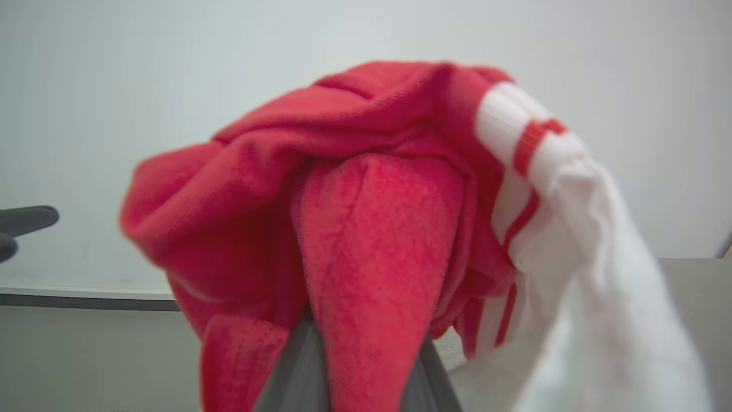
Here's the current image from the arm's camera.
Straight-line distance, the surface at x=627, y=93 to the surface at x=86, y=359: 144 cm.
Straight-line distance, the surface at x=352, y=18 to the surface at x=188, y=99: 37 cm.
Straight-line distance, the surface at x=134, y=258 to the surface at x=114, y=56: 46 cm.
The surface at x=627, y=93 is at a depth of 63 cm.
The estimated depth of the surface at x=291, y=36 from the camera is 54 cm.
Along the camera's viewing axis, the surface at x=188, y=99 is 57 cm out.
